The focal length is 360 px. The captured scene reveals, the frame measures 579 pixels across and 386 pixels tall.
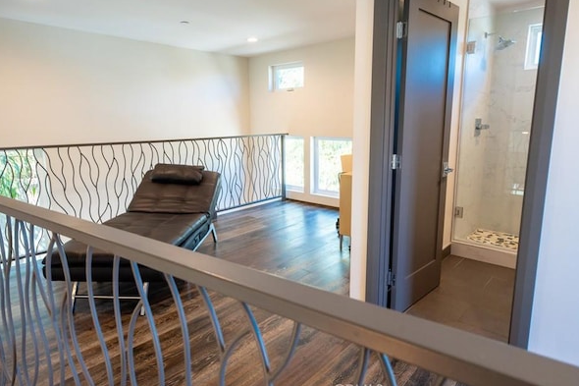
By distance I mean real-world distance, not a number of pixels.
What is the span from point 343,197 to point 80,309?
2351mm

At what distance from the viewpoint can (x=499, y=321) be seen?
243 centimetres

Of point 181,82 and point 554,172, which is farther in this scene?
point 181,82

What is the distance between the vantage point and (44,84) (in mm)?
4073

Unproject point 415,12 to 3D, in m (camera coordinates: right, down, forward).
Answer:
(0.74, -1.06, 2.12)

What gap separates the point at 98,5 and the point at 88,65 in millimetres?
1274

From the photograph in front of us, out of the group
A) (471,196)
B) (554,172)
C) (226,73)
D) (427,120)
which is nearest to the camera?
(554,172)

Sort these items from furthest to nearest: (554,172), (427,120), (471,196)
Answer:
(471,196)
(427,120)
(554,172)

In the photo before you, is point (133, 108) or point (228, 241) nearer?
point (228, 241)

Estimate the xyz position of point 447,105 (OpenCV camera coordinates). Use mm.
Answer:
(1159, -639, 2648)

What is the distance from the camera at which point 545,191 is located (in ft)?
5.44

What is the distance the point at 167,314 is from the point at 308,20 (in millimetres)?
3247

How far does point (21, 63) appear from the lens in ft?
12.7

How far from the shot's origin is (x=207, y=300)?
2.37ft

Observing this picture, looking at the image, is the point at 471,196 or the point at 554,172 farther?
the point at 471,196

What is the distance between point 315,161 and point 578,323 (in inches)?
169

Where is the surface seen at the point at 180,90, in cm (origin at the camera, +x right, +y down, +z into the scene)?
(-164, -153, 539)

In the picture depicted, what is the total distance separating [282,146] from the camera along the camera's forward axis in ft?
18.9

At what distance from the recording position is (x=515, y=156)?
3.78m

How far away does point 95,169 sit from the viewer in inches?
181

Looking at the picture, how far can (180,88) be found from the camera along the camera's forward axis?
539cm

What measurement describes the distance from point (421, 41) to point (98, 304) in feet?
9.57

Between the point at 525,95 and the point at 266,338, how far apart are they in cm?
340
